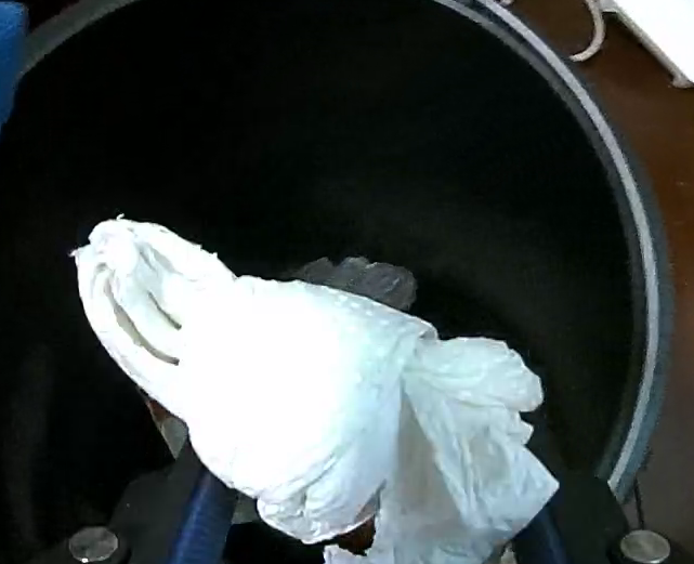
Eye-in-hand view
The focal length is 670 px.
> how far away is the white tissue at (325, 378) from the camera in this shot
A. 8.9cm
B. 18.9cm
A. 8.9cm
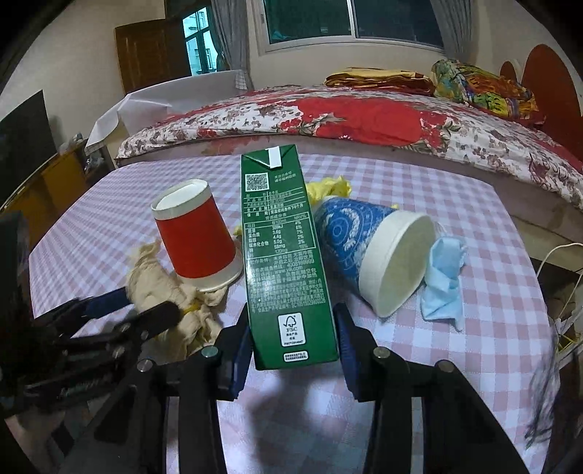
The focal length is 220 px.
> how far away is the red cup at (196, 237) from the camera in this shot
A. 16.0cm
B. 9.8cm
A. 16.0cm
